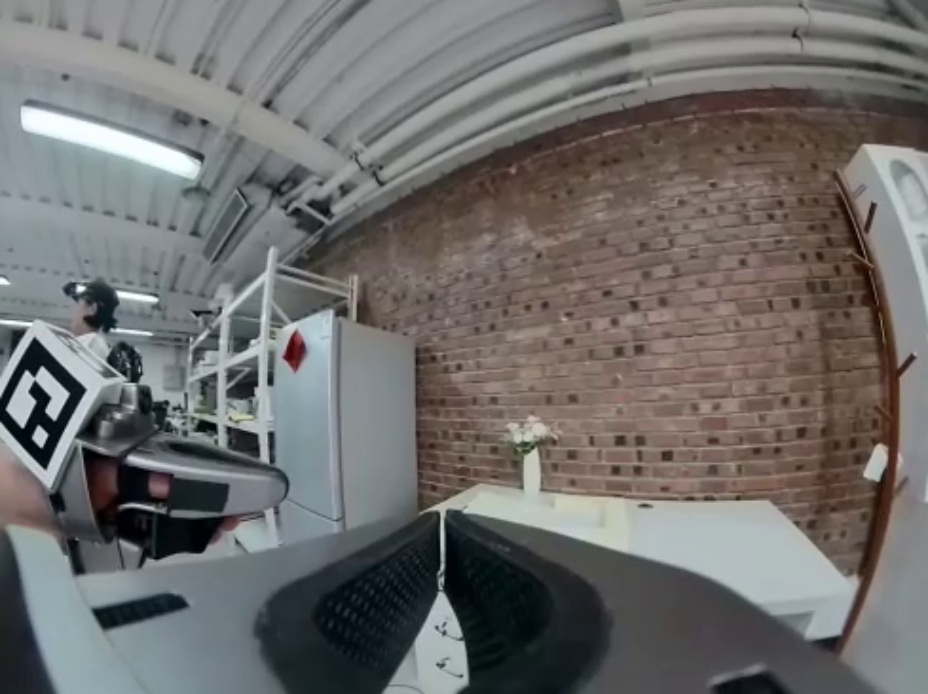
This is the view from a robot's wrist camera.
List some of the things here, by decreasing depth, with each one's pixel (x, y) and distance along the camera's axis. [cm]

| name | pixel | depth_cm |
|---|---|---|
| white shelving cabinet | [243, 327] | 208.2 |
| white metal shelf | [302, 279] | 159.7 |
| white flower vase | [530, 461] | 111.8 |
| white refrigerator | [344, 391] | 110.1 |

